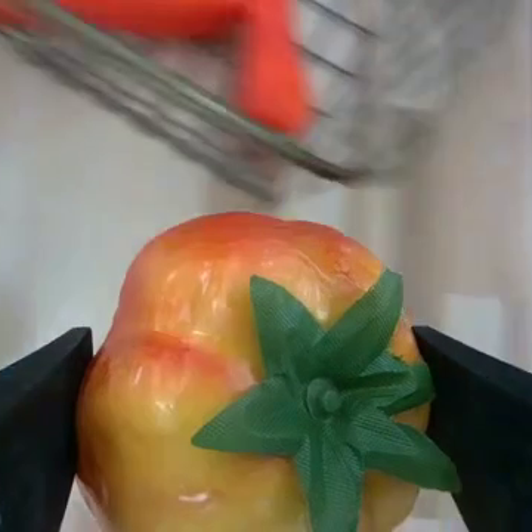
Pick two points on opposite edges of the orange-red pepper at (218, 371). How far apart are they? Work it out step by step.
True span: about 6.4 cm
Opposite edges: (89, 371), (429, 371)
Span in the image = 429 - 89 = 340 px
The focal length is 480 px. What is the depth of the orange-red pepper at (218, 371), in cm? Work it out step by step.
Distance = focal length * true span / span in the image = 480 * 6.4 / 340 = 9.0 cm
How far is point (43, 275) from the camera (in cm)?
23.9
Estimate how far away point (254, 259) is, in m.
0.093
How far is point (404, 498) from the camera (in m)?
0.087
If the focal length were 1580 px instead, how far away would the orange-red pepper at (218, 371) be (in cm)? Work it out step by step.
Distance = focal length * true span / span in the image = 1580 * 6.4 / 340 = 29.7 cm
